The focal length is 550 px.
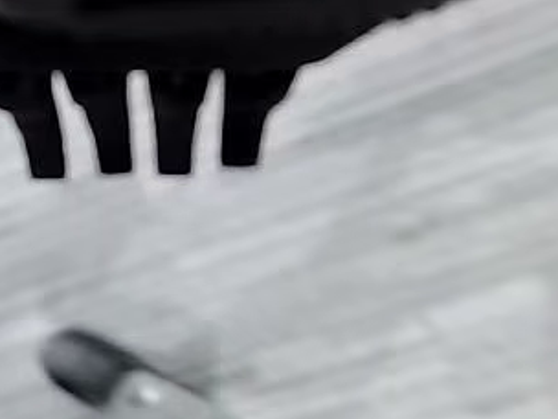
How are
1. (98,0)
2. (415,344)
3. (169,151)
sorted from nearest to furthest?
(98,0) < (169,151) < (415,344)

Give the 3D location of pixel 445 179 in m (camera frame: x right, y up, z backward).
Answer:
(0.164, 0.032, -0.614)

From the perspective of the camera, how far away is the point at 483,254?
60.6 cm

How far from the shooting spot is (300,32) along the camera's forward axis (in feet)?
0.23

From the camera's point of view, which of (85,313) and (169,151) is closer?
(169,151)

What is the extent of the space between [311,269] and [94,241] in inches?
9.77

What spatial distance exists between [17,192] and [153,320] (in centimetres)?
23.8

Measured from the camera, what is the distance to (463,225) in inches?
23.96

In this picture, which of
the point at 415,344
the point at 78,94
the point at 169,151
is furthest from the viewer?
the point at 415,344

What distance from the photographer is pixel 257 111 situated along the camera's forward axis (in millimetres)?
146

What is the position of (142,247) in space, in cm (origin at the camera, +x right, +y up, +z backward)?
(-15.6, -4.4, -61.8)

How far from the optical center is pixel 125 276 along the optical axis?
61.6 centimetres

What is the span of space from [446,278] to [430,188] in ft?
0.30

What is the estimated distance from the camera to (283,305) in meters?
0.60

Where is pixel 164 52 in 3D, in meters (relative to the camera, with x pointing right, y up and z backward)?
(-0.015, 0.021, -0.072)

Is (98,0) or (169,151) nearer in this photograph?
(98,0)

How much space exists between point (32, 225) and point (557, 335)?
56.7 cm

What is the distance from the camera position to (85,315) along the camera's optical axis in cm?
61.4

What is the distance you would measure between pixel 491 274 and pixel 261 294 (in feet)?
0.73

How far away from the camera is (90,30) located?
6.0 centimetres

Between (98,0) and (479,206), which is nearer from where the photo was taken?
(98,0)

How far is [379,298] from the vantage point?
1.973ft

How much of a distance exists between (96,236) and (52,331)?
0.12 meters
